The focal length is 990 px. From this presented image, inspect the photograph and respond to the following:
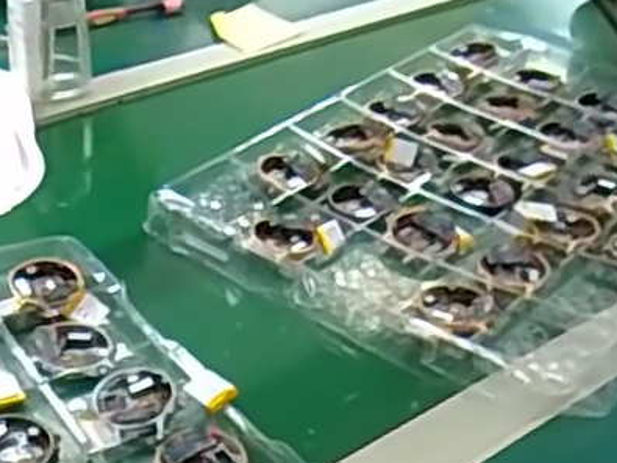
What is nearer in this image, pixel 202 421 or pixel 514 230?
pixel 202 421

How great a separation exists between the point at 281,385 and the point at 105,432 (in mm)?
102

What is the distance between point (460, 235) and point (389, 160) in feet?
0.357

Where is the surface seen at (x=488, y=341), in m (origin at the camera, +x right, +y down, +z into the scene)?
(0.100, 0.063, 0.578)

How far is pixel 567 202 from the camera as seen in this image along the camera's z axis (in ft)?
2.374

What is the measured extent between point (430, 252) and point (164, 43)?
1.444ft

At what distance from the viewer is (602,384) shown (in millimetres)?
545

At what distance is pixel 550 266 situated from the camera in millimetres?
648

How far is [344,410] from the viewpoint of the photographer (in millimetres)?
530

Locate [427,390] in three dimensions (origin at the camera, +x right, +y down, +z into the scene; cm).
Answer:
(6.4, 8.8, 55.3)

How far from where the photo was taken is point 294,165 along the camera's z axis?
73.1 centimetres

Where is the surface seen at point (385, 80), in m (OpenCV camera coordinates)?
(0.062, -0.125, 0.854)

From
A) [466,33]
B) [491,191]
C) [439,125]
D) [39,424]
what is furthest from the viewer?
[466,33]

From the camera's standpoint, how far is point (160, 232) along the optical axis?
25.52 inches

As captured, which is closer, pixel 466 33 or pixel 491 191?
pixel 491 191

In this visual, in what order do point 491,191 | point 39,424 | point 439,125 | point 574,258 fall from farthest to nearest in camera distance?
point 439,125, point 491,191, point 574,258, point 39,424

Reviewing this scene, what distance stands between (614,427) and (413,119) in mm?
355

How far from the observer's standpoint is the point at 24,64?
0.773 metres

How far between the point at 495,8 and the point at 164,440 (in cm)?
72.9

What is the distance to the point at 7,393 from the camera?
1.673 ft

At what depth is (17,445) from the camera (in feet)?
1.562

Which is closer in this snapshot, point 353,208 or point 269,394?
point 269,394
